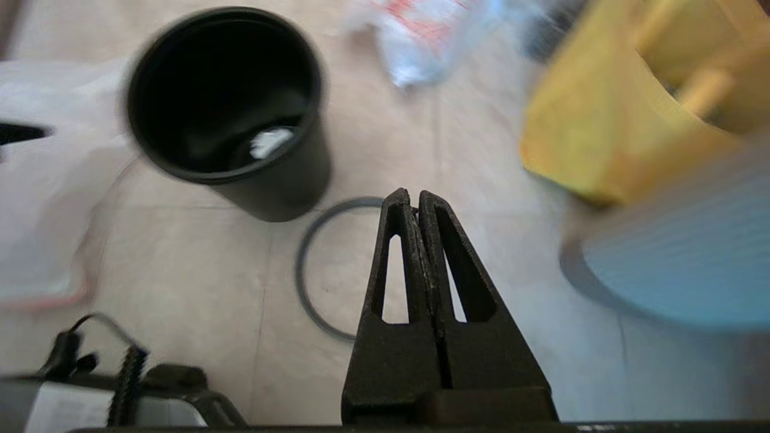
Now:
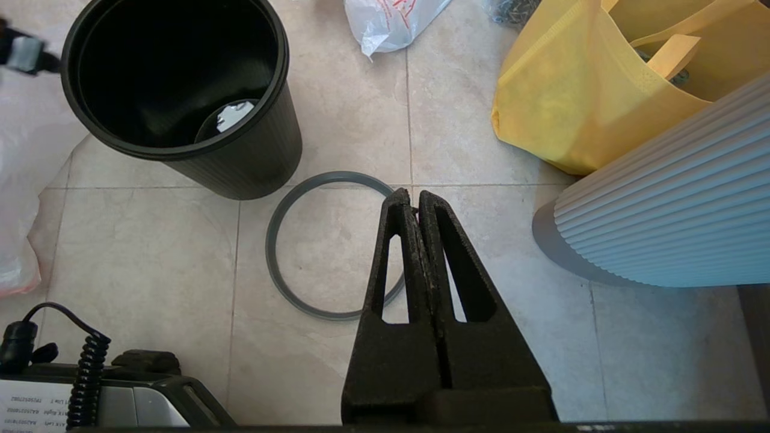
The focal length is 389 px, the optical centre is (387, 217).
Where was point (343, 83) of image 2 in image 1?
[374, 113]
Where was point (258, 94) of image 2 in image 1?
[293, 121]
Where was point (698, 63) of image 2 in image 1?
[733, 101]
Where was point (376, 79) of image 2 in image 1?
[407, 109]
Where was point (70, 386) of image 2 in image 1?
[110, 394]
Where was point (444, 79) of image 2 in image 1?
[472, 110]
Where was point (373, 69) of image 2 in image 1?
[405, 100]
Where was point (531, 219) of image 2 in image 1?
[558, 250]
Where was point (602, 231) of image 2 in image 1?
[631, 265]
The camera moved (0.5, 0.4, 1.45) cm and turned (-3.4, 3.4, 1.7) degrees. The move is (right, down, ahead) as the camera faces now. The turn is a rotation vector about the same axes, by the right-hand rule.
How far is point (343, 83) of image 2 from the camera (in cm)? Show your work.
Match in image 1: (374, 113)
Lens distortion: small
Without the rotation = (374, 113) rotated by (3.4, -3.4, -1.7) degrees = (347, 88)
Shift in y = 88 − 83 = 5 px, too small to triangulate
Estimated depth ≈ 73.2 cm
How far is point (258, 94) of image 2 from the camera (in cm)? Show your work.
Match in image 1: (293, 121)
Lens distortion: small
Without the rotation = (293, 121) rotated by (3.4, -3.4, -1.7) degrees = (263, 98)
Shift in x = 263 − 258 = 5 px, too small to triangulate
Estimated depth ≈ 70.1 cm
